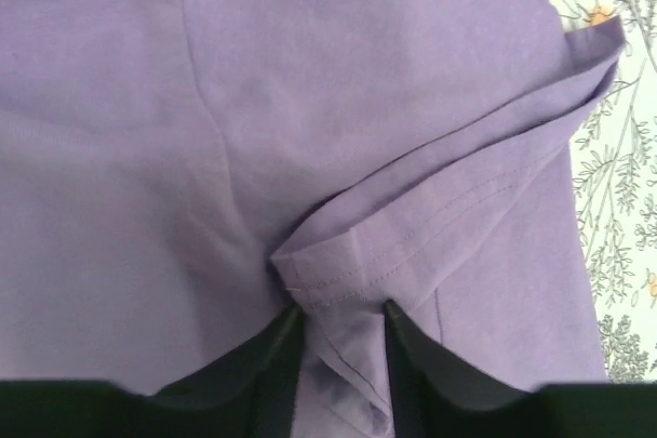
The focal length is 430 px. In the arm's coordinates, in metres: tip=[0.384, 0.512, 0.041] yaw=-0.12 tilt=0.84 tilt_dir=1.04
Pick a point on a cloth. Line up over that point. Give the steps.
Cloth: pixel (219, 153)
Going straight down, the gripper lands at: (342, 309)
Error right in the image ≈ -0.041 m
Error up in the image ≈ 0.050 m
Image right, in the arm's axes = (cos(yaw), sin(yaw)) = (cos(-0.12), sin(-0.12)) = (0.993, -0.120)
Image up, in the arm's axes = (-sin(yaw), cos(yaw)) = (0.120, 0.993)
Move = error right × image right + error up × image up = -0.041 × (0.993, -0.120) + 0.050 × (0.120, 0.993) = (-0.035, 0.055) m
Target = tip + move = (0.384, 0.512) + (-0.035, 0.055) = (0.349, 0.567) m
Distance to move = √((-0.035)² + 0.055²) = 0.065 m
Already lined up (within 0.02 m)? 0.065 ≥ 0.02, so no
